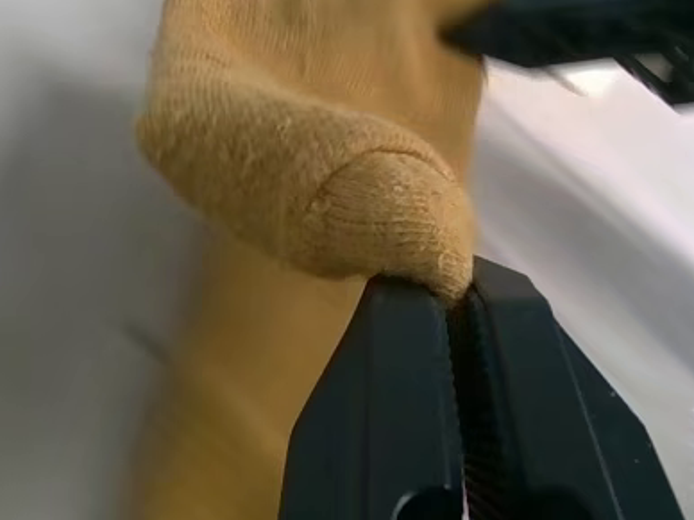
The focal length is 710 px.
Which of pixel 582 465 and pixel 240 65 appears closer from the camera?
pixel 582 465

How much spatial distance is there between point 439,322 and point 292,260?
0.028 metres

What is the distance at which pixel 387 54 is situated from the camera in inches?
7.12

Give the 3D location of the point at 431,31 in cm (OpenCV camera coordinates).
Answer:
(2.3, -6.3, 18.9)

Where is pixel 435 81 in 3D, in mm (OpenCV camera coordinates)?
(24, -48, 187)

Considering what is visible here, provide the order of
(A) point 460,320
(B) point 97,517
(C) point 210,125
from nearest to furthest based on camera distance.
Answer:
(A) point 460,320
(C) point 210,125
(B) point 97,517

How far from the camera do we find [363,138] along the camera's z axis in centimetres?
9.0

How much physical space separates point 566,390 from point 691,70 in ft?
0.562

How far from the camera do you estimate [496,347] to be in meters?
0.072

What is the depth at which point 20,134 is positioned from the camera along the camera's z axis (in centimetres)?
19.6

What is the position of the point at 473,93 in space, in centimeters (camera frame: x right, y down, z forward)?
(3.5, -4.6, 19.2)

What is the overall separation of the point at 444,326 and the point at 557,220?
0.239 metres

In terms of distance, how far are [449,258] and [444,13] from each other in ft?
0.417

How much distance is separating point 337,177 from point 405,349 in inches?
1.08

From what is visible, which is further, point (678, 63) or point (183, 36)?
point (678, 63)

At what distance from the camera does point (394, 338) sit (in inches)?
2.83

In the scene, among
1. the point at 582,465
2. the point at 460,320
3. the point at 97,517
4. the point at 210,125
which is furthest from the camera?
the point at 97,517

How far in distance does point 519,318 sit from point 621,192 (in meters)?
0.296

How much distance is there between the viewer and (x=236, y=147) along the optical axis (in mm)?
103

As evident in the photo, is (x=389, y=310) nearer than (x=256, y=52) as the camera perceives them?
Yes

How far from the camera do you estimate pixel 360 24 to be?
18.1cm

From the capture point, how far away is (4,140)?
192mm

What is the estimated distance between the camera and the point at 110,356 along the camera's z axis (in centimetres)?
16.8
